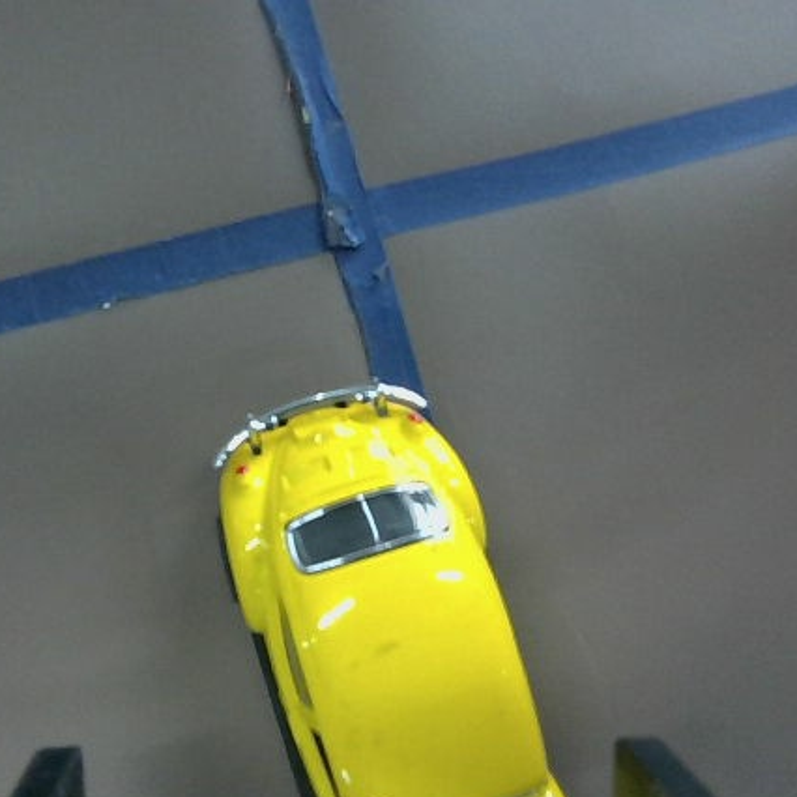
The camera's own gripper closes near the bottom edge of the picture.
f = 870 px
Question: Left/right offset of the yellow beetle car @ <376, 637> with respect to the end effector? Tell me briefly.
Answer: Maybe 0.004 m right.

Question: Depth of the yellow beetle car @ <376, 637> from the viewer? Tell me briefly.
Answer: 0.136 m.

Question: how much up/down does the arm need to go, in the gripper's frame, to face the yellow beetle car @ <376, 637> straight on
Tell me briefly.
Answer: 0.031 m up in the tool frame.

